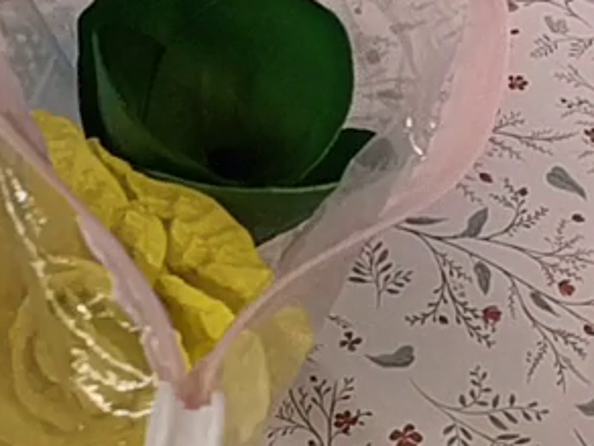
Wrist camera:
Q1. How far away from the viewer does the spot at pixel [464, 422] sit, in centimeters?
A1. 37.1 cm

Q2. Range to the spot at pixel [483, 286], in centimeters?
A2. 42.0 cm

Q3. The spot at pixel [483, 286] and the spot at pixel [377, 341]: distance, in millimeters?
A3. 76 mm

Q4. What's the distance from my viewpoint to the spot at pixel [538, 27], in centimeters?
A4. 55.3 cm

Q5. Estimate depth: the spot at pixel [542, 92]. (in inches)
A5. 20.0 in

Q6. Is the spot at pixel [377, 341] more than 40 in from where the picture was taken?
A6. no

